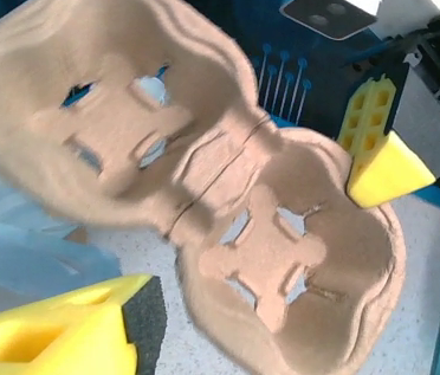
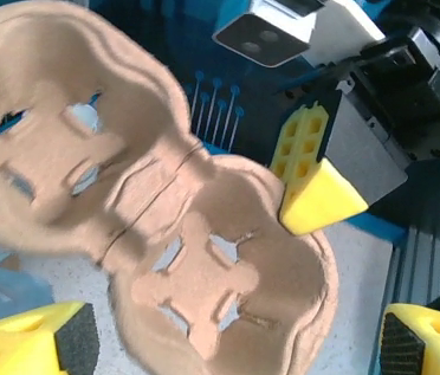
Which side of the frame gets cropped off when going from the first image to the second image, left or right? left
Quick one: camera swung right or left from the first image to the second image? right
